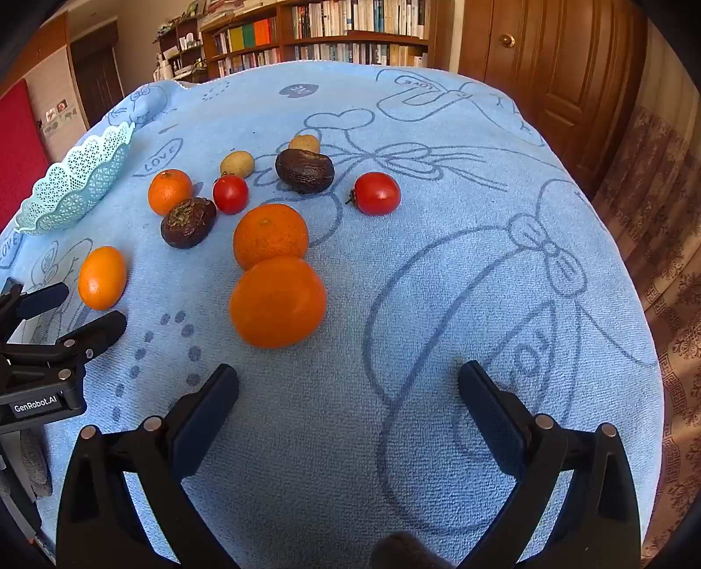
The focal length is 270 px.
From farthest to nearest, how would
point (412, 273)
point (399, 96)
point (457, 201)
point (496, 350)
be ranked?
point (399, 96), point (457, 201), point (412, 273), point (496, 350)

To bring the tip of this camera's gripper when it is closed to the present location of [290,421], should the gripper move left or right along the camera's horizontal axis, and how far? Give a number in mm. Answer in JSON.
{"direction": "left", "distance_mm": 24}

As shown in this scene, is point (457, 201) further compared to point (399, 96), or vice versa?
point (399, 96)

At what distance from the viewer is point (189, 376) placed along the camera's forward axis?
0.347ft

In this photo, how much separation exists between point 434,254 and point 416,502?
4.82 inches

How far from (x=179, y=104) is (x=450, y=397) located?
2.091 ft

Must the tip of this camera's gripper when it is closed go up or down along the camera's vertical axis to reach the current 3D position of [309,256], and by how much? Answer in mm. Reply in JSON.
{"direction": "up", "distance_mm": 54}

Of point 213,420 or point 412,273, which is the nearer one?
point 213,420

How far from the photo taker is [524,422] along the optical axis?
0.062m

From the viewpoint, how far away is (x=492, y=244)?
0.487 feet

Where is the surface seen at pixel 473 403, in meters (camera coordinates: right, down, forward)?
(0.048, 0.044, 0.089)

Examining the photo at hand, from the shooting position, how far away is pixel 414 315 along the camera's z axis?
0.406 ft

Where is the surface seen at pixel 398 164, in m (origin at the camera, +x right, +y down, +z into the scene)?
(0.040, -0.099, 0.197)

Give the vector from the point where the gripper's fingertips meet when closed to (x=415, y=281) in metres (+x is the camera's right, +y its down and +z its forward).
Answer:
(0.033, -0.040, 0.006)

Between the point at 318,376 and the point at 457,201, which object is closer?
the point at 318,376

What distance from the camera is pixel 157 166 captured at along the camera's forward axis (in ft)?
0.746

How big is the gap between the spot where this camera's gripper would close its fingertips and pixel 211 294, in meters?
0.081

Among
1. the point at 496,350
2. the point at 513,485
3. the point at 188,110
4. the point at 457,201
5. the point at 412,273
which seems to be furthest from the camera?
the point at 188,110

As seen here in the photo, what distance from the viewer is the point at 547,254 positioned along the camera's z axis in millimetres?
144

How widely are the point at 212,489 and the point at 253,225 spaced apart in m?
0.120

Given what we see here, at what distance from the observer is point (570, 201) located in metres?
0.179

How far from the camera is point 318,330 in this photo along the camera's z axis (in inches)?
4.74

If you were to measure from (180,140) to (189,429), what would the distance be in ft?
1.131

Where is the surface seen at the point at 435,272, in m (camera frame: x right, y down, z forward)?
(0.046, -0.009, 0.137)

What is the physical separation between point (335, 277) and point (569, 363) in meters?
0.135

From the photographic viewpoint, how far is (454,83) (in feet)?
1.126

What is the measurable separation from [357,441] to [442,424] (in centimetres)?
3.5
